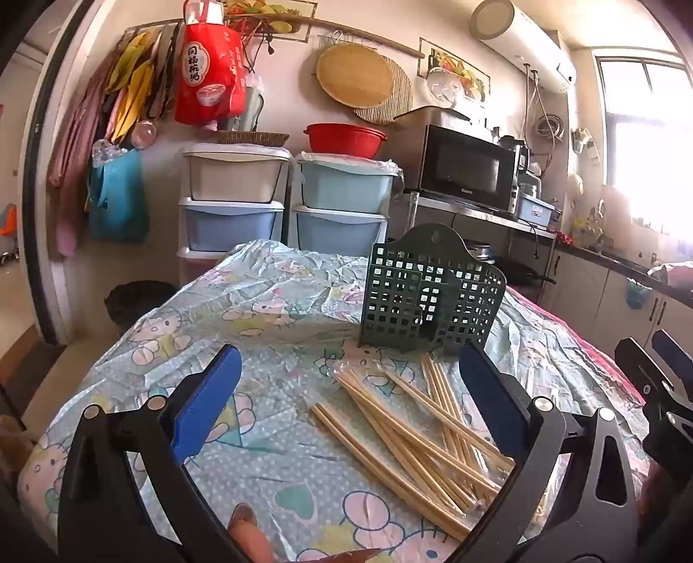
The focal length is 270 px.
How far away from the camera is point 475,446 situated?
0.17 meters

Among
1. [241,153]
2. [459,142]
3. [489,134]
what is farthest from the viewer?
[489,134]

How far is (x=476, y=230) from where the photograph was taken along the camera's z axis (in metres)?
1.49

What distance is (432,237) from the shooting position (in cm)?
35.3

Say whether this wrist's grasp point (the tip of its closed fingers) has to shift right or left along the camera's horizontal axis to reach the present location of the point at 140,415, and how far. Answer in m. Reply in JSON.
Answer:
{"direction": "left", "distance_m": 0.060}

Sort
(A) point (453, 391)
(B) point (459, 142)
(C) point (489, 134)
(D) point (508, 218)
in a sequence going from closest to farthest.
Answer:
(A) point (453, 391), (B) point (459, 142), (D) point (508, 218), (C) point (489, 134)

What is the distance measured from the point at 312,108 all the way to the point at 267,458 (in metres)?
1.19

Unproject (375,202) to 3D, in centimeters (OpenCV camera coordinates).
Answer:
(9.9, -24.6, 86.5)

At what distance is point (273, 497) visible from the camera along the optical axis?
0.12 metres

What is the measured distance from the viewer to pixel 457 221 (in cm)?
141.8

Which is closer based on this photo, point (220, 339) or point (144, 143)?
point (220, 339)

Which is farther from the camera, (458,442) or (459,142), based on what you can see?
(459,142)

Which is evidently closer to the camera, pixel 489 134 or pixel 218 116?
pixel 218 116

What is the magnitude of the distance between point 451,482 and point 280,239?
33.02 inches

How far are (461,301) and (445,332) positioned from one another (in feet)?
0.15

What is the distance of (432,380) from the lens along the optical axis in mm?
266

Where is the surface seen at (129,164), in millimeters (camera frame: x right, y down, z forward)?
(-780, -403, 665)

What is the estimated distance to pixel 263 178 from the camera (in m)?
0.75

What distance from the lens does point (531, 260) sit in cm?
145.0

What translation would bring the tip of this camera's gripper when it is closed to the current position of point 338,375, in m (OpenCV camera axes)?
(-0.007, 0.067, 0.131)

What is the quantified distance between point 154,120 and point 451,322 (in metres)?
1.21

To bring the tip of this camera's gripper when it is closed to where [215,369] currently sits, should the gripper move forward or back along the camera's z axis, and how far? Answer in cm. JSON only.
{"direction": "back", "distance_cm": 4.6}

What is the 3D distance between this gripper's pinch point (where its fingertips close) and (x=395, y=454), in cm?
11.8

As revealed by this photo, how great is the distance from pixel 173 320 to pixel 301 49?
1206mm

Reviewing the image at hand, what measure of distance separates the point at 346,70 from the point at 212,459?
4.299ft

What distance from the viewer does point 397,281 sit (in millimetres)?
304

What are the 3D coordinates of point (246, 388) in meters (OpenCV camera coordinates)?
(-0.093, 0.105, 0.224)
